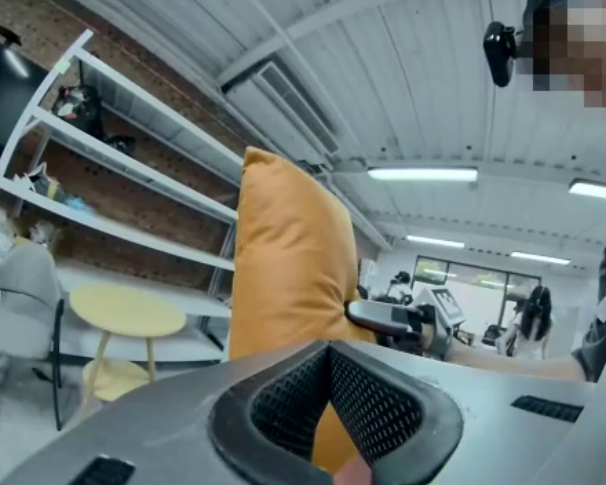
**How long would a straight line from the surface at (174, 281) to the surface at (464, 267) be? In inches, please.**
247.2 in.

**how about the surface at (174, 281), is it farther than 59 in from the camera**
Yes.

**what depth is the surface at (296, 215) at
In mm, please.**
188 mm.

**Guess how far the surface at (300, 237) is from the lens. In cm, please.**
18.2 cm.

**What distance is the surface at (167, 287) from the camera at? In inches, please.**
71.9 in.

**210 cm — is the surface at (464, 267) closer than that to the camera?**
No.

